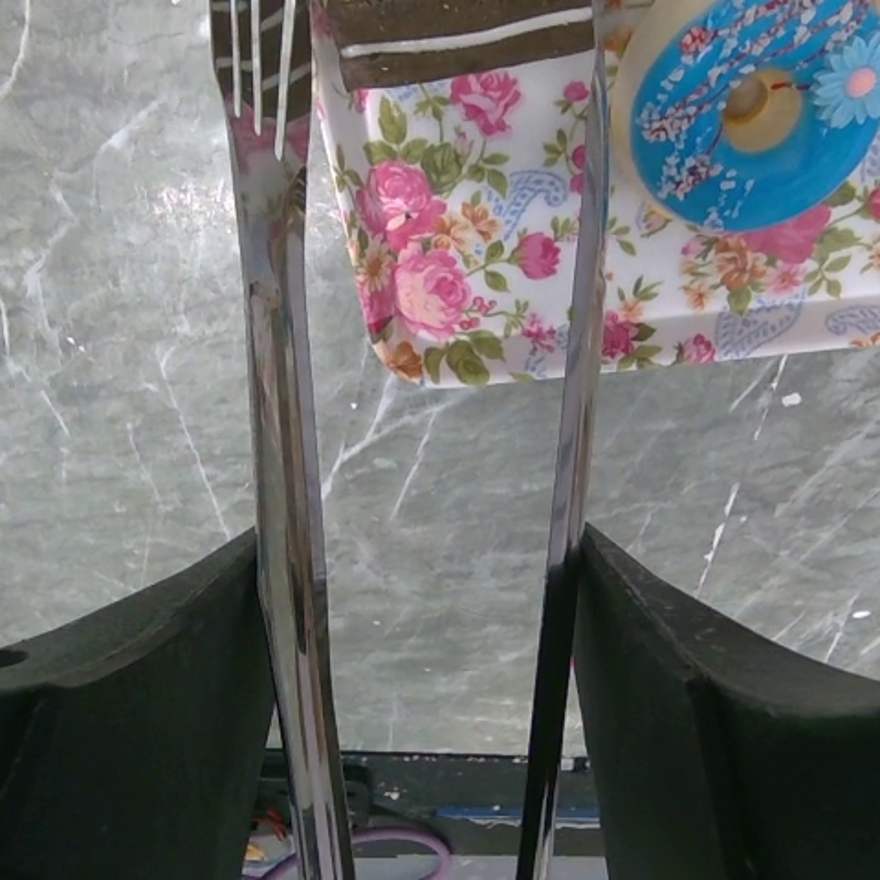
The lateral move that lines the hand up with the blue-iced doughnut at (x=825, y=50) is 9.0 cm to the right.
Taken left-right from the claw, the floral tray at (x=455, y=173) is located 0.3 cm to the right.
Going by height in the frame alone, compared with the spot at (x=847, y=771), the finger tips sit higher.
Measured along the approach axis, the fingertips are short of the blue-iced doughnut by 9.5 cm.
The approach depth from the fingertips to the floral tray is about 11.9 cm.
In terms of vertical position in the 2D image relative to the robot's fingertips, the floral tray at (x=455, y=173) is further up.
